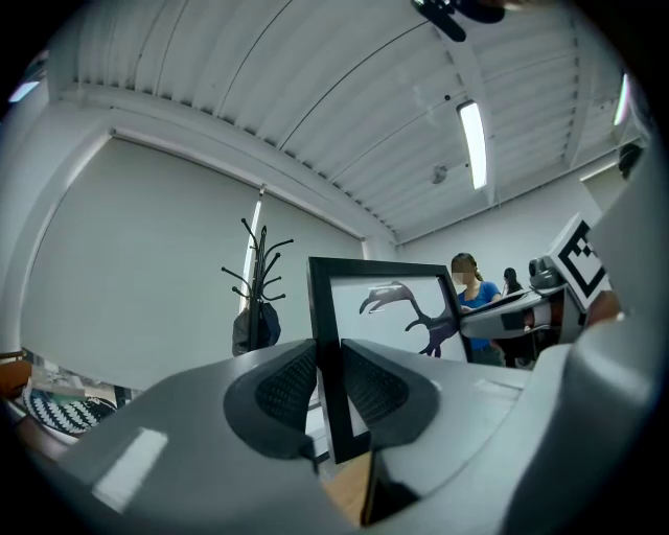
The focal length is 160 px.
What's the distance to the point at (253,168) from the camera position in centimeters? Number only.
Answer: 129
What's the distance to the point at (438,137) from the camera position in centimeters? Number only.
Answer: 120
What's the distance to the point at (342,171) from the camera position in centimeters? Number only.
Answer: 171
